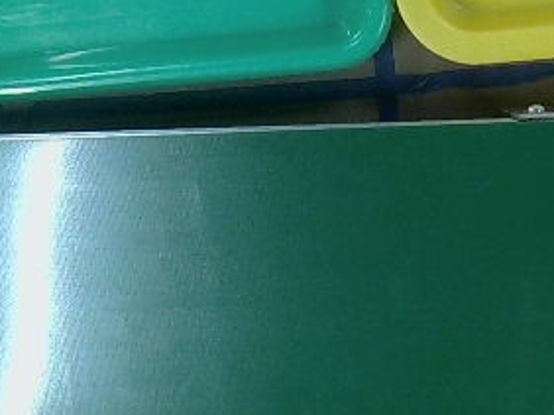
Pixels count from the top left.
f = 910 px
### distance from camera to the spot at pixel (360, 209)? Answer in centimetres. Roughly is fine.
39 cm.

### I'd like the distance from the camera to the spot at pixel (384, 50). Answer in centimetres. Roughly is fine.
45 cm.

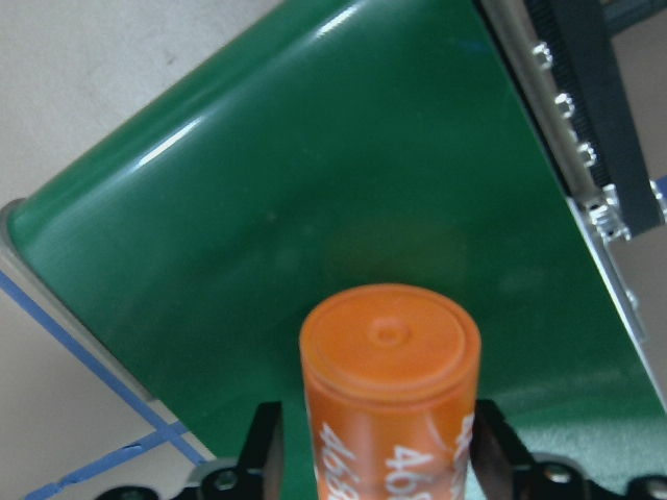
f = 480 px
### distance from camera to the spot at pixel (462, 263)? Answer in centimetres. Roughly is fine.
14 cm.

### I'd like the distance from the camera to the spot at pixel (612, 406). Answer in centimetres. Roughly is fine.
16 cm.

